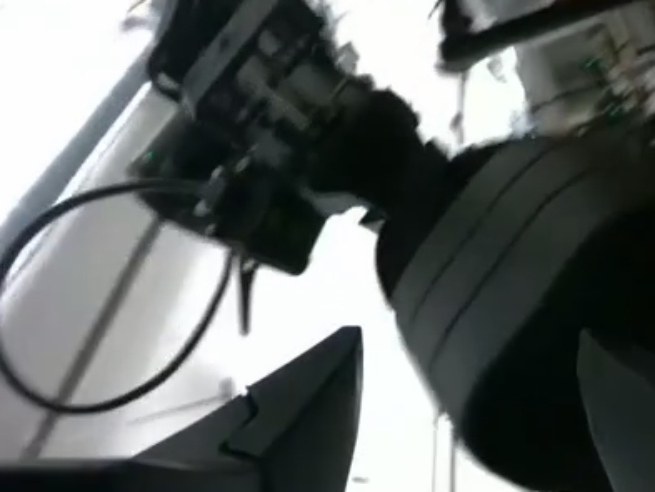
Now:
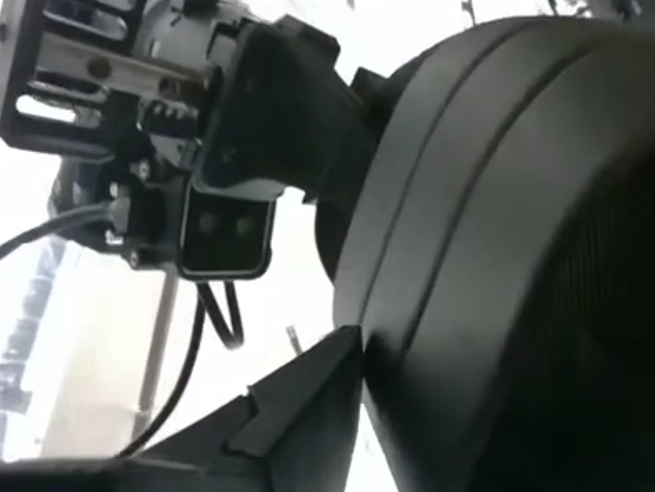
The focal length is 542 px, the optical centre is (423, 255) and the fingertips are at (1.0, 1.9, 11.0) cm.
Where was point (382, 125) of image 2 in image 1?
[460, 185]
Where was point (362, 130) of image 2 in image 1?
[440, 182]
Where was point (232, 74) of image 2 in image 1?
[354, 116]
